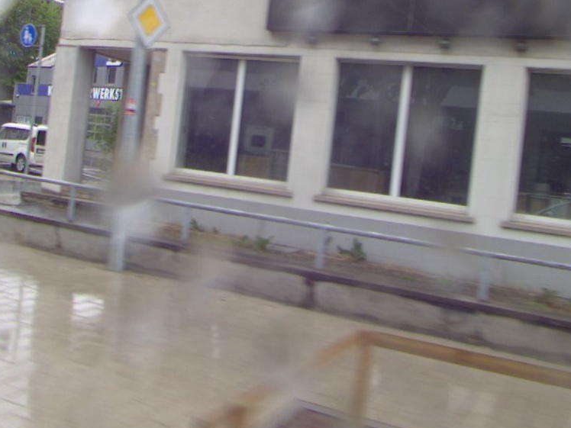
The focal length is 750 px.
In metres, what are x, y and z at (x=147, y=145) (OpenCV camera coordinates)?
(-2.34, -1.12, 12.56)

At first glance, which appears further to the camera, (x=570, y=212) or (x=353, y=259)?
(x=353, y=259)

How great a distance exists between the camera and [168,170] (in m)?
12.5

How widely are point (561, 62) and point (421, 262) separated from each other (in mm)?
3173

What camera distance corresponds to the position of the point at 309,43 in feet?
37.2

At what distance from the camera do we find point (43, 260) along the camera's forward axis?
8.05 metres

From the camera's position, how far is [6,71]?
65.7 metres

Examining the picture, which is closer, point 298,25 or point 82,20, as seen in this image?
point 298,25

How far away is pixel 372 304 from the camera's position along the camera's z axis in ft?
22.6

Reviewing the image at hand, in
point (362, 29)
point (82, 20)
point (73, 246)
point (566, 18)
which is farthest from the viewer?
point (82, 20)

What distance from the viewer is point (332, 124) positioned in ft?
37.4

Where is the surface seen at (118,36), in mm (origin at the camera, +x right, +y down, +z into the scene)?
(-2921, -2988, 12813)

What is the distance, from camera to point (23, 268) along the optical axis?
8.22 metres

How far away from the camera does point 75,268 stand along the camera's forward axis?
7.93 m

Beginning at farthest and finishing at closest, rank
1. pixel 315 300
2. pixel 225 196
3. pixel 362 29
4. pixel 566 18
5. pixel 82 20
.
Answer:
pixel 82 20, pixel 225 196, pixel 362 29, pixel 566 18, pixel 315 300

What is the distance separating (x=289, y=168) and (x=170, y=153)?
2009 millimetres

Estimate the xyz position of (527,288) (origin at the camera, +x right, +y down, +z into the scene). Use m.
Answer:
(3.14, 0.92, 10.22)

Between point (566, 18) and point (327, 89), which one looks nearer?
point (566, 18)

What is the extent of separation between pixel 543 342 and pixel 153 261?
12.4 ft

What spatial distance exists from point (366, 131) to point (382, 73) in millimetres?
5101

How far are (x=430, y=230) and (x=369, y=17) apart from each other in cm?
307

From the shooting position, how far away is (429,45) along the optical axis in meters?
10.7

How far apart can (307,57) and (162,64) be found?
263 centimetres
